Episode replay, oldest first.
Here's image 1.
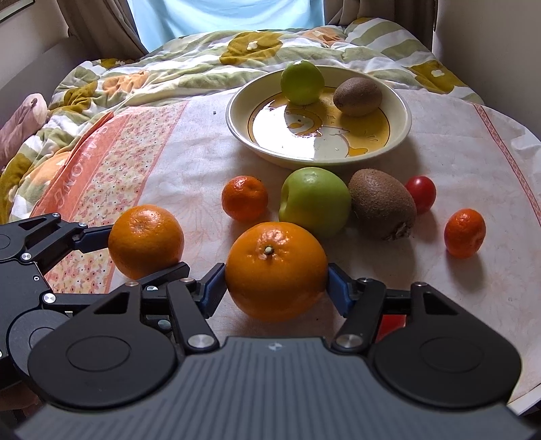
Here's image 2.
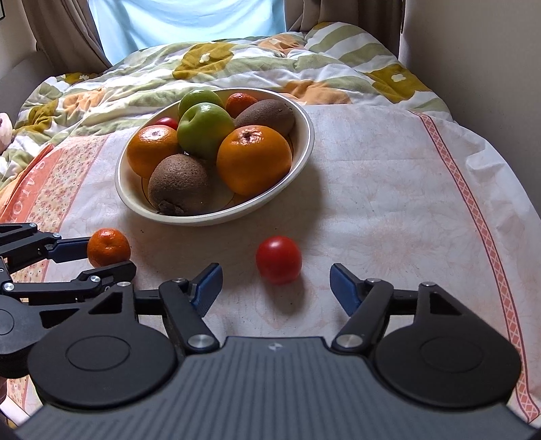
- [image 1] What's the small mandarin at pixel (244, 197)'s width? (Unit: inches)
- Best guess: 1.5 inches.
